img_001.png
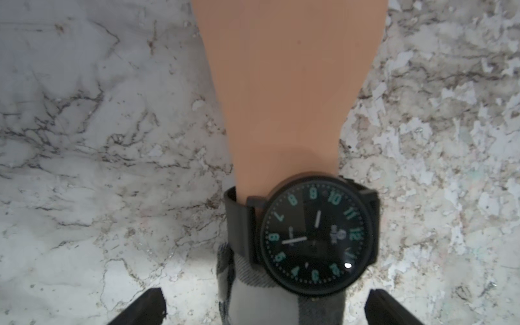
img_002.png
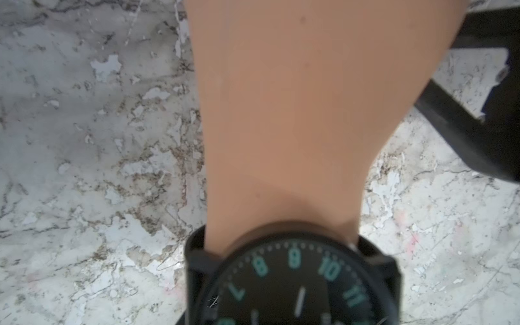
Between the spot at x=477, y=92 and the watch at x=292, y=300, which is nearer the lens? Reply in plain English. Between the watch at x=292, y=300 and the spot at x=477, y=92, the one closer to the camera is the watch at x=292, y=300.
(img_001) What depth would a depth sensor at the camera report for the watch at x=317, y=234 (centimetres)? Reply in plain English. In camera coordinates, the watch at x=317, y=234 has a depth of 8.2 centimetres.
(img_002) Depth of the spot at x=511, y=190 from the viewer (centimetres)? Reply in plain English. The range from the camera to the spot at x=511, y=190 is 17.9 centimetres.
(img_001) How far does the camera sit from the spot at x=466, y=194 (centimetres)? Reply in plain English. From the lens, the spot at x=466, y=194 is about 13.6 centimetres away.
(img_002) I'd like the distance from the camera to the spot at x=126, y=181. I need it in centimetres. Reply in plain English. From where the picture was taken, the spot at x=126, y=181 is about 13.1 centimetres away.
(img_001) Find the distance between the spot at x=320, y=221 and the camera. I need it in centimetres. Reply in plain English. Seen from the camera, the spot at x=320, y=221 lies at a depth of 8.1 centimetres.
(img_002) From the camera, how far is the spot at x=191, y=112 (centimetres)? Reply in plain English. Relative to the camera, the spot at x=191, y=112 sits at a depth of 13.4 centimetres.
